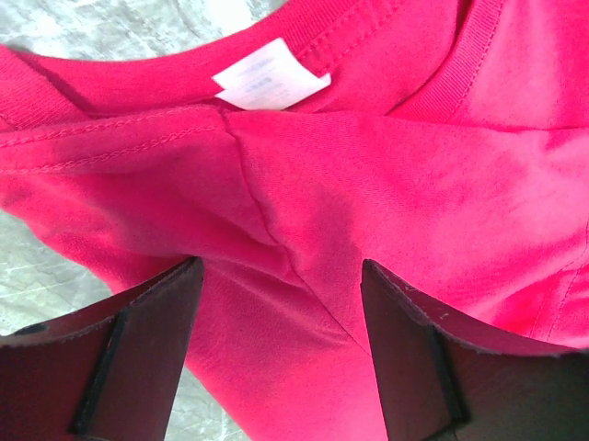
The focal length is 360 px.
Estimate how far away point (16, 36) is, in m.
0.110
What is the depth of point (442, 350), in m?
0.068
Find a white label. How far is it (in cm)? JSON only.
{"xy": [269, 80], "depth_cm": 12.9}
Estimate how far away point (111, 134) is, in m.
0.116
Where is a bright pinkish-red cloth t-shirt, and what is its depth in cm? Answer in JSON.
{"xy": [436, 164], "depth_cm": 15.6}
